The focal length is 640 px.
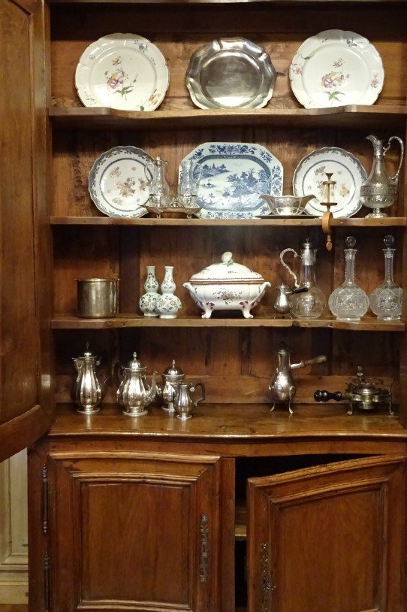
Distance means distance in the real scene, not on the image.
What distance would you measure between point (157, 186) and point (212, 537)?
114cm

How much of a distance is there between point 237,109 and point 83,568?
5.09ft

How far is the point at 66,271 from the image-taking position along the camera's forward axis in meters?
2.31

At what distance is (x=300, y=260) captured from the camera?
2.27 meters

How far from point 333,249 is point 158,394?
813mm

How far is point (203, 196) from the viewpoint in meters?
2.27

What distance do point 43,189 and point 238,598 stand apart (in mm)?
1526

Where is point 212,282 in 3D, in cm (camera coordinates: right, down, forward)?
(3, -8, 211)

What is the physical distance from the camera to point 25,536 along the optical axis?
2.46 meters

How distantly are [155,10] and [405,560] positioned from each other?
2018 mm

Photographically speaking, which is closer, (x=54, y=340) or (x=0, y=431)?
(x=0, y=431)

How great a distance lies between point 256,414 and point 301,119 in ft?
3.29

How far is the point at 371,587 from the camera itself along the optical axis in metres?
2.02

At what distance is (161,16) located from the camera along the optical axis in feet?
7.28

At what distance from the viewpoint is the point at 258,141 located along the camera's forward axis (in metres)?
2.27

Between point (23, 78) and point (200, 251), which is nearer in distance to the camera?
point (23, 78)

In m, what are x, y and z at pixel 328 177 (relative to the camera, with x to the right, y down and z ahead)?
(0.43, -0.44, 2.15)

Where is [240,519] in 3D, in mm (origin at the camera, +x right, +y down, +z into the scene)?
(123, 703, 2108)

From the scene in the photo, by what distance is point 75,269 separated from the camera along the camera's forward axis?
2.31 m

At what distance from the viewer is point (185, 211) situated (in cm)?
213
